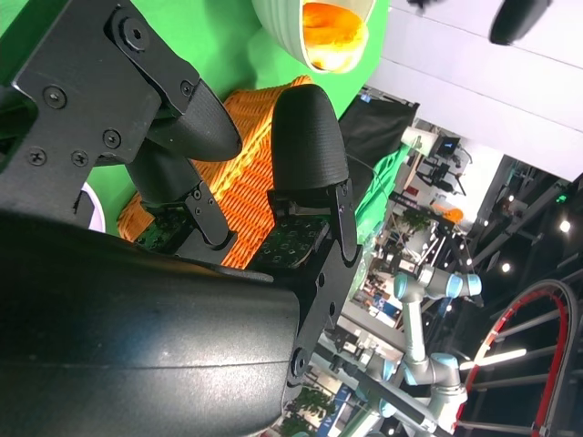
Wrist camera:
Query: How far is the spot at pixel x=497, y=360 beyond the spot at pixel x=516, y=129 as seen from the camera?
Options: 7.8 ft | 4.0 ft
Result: 7.8 ft
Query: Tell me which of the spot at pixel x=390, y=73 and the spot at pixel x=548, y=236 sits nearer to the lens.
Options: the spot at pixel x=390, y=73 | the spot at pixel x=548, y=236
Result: the spot at pixel x=390, y=73
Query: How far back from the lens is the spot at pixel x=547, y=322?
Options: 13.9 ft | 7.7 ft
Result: 13.9 ft
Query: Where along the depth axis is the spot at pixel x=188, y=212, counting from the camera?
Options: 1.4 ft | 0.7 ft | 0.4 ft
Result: 0.4 ft
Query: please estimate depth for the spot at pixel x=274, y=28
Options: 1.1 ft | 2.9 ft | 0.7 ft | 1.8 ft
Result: 1.1 ft
